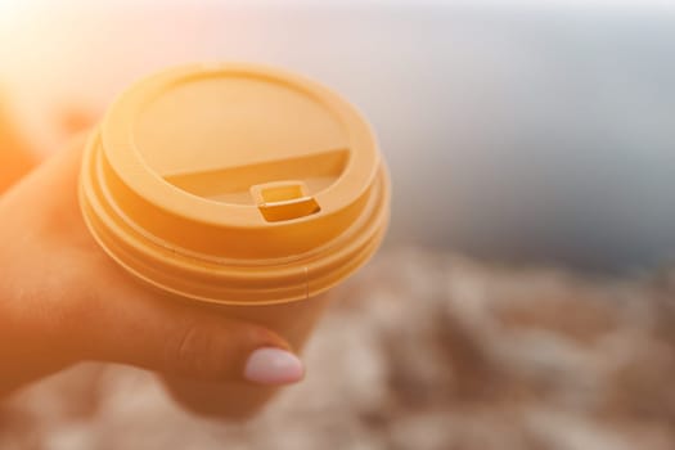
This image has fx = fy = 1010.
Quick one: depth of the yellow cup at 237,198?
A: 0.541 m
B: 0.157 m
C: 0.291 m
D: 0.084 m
C
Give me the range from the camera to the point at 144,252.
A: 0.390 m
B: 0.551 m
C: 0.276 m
C
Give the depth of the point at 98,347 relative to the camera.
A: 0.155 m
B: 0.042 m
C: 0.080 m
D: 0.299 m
D
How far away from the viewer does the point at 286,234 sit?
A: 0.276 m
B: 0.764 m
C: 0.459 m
A
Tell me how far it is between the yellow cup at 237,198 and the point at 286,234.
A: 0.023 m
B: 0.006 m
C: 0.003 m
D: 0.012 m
A
